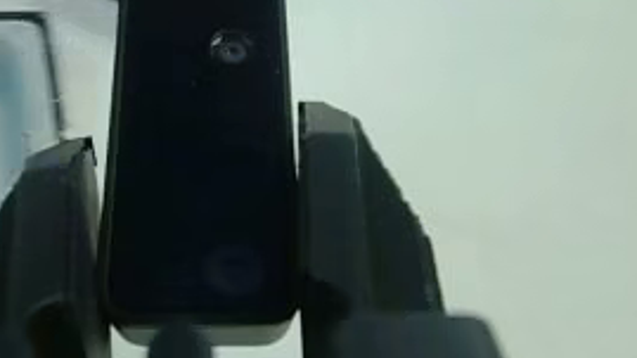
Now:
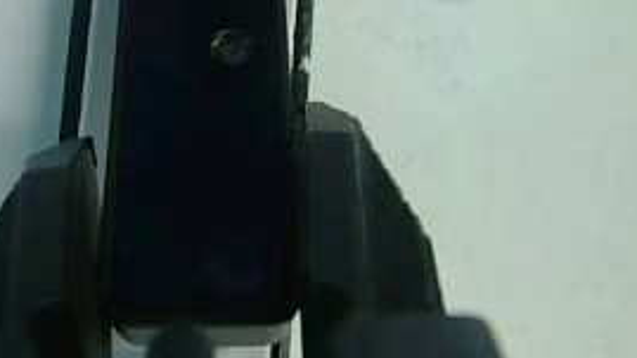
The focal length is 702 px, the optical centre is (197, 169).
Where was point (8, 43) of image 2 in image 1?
out of view
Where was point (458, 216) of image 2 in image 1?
hidden
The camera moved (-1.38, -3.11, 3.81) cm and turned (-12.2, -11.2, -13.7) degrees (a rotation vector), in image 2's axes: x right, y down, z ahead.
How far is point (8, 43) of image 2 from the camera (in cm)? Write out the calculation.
Match in image 1: out of view, so can't triangulate
Depth by eye: about 15.7 cm
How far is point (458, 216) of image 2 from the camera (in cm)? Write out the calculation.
Match in image 1: hidden, so can't triangulate
Depth by eye: about 17.1 cm
